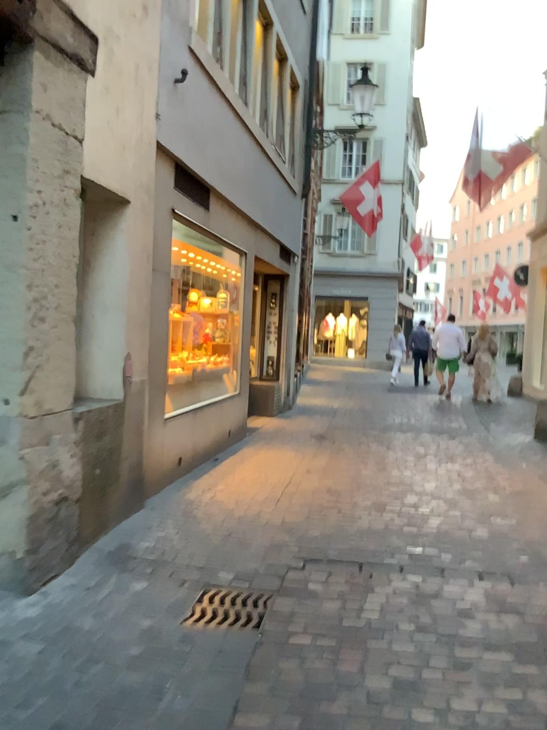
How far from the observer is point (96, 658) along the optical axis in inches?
113

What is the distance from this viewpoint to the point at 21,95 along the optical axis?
10.8 feet

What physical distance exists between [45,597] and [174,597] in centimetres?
61

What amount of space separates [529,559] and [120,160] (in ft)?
11.5

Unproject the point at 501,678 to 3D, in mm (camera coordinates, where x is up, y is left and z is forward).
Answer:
(-1238, -902, 2885)

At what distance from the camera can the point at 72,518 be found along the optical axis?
3845mm

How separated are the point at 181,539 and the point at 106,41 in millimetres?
2968

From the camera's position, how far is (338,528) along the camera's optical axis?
5.00m

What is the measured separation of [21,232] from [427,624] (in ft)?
8.56

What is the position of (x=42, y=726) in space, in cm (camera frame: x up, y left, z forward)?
(-116, 75, 235)

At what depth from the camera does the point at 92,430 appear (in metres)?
4.16

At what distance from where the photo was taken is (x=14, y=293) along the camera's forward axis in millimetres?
3368

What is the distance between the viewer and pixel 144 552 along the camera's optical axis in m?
4.22

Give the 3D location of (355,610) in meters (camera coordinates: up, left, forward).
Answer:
(-1.19, -0.40, 3.54)

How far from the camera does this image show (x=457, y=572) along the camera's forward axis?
4.16 m

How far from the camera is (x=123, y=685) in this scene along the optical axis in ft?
8.76

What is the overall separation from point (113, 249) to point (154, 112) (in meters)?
0.94
